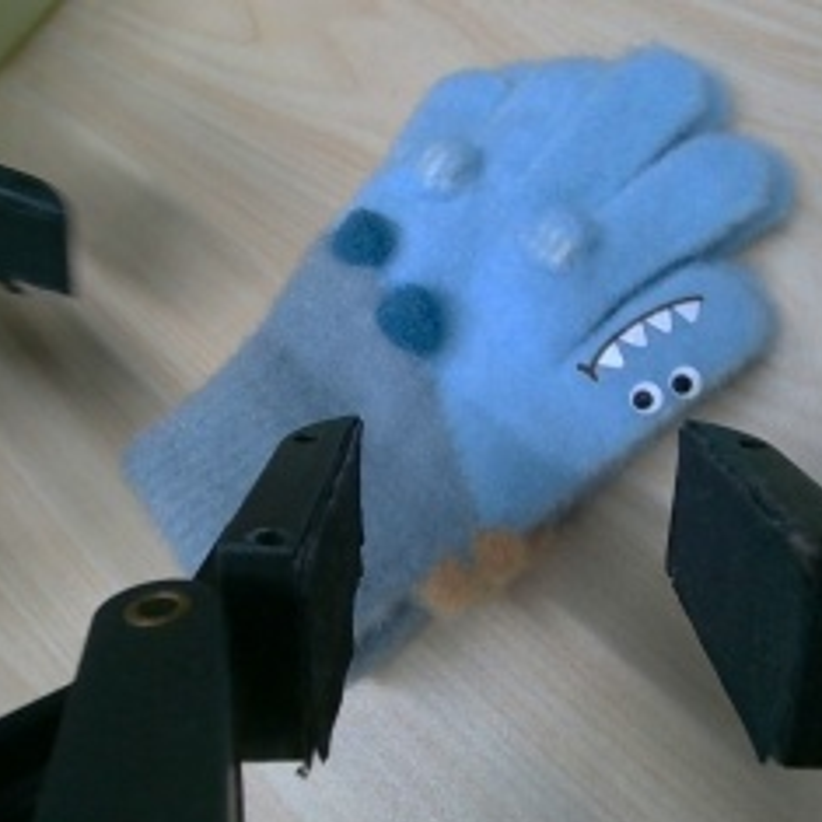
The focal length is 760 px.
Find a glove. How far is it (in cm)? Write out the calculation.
Position in the image: (519, 309)
Endpoints: (347, 211), (597, 485)
Size in pixels = sqrt((597 - 347)**2 + (485 - 211)**2) = 371 px
True size ~ 7.1 cm
Distance from the camera = focal length * true size / size in pixels = 760 * 7.1 / 371 = 14.5 cm
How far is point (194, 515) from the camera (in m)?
0.131
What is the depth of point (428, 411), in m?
0.142
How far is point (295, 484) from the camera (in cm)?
8.3
